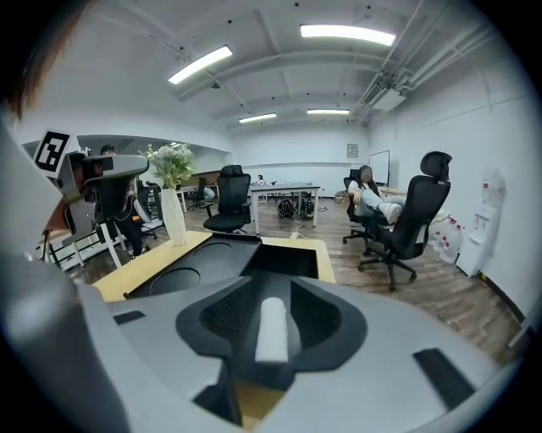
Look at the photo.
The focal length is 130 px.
Pixel (325, 204) has a depth from the camera of 390 cm.
Pixel (301, 200) appears at a camera distance of 284 cm.
The estimated distance from pixel (380, 161) to pixel (325, 204) is 207 cm.
Comparing pixel (249, 99) with pixel (240, 117), the object at greater depth is pixel (240, 117).
